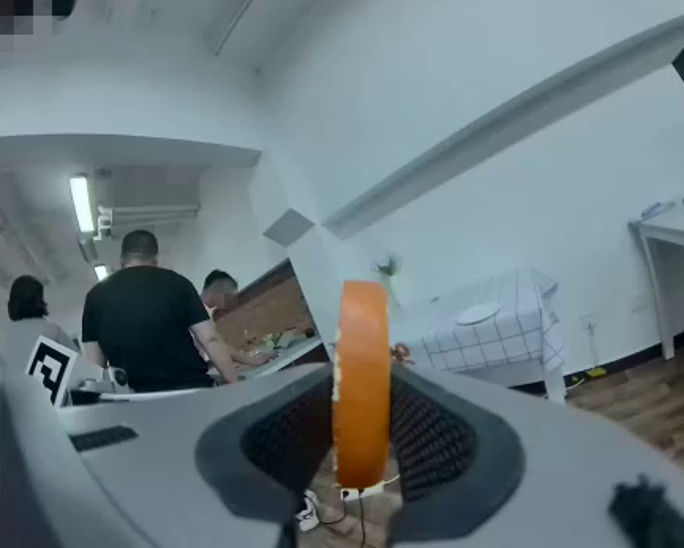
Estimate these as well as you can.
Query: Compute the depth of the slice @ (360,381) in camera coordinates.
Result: 10.0 cm or so.
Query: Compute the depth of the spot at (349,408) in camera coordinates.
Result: 9.7 cm or so.
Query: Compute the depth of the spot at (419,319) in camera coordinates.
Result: 101.1 cm or so.
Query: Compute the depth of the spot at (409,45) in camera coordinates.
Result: 87.7 cm or so.
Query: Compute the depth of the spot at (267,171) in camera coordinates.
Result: 154.2 cm or so.
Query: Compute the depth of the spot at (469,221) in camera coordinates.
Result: 108.4 cm or so.
